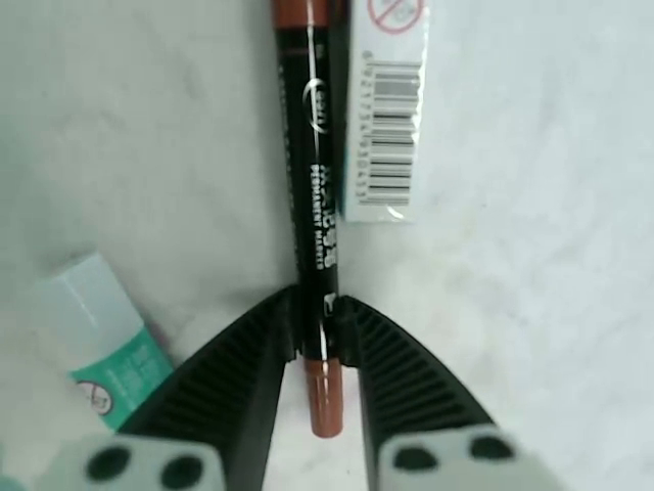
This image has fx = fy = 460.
distant one of the marker seen at (316,184), the spot at pixel (398,363) - the marker seen at (316,184)
the spot at pixel (341,234) z-depth - 140mm
sensor-to-spot at pixel (611,57) distance - 120mm
distance from the spot at pixel (91,254) to the marker seen at (316,184) - 71mm
the spot at pixel (76,47) depth (from camera) - 116mm
